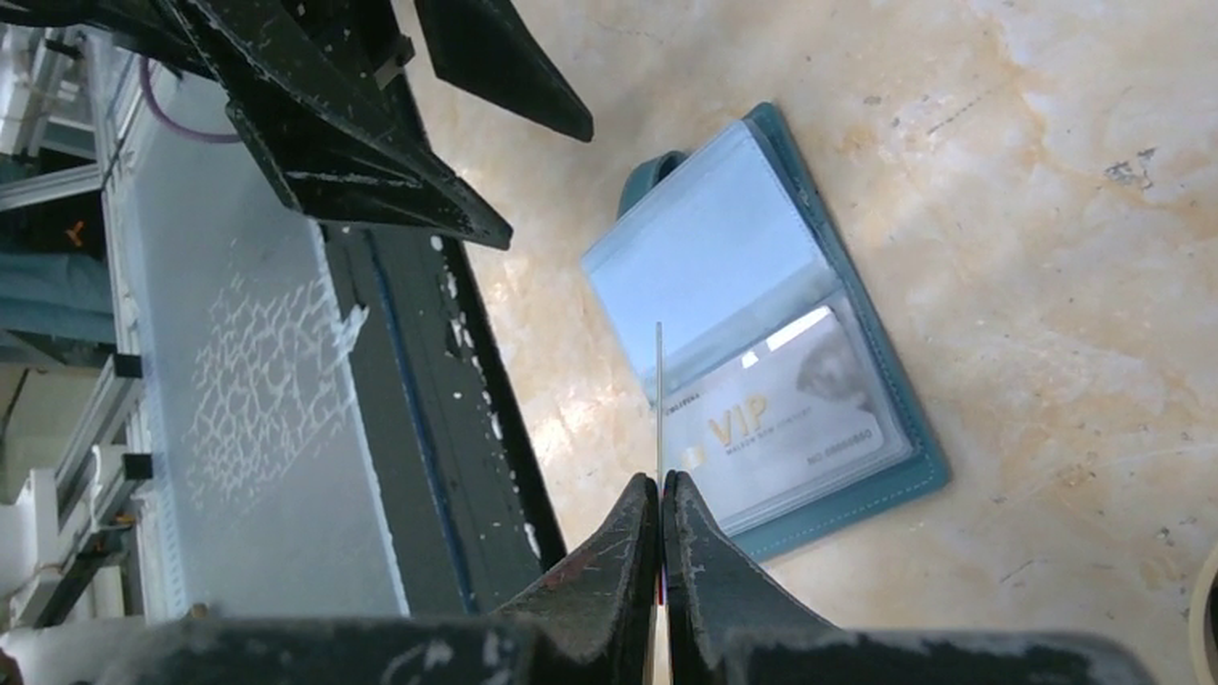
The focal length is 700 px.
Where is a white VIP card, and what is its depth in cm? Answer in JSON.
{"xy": [773, 425], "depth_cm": 24.8}
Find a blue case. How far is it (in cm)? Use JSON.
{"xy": [900, 483], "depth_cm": 22.6}
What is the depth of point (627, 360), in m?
0.313
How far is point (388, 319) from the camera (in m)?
0.434
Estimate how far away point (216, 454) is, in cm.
60.0
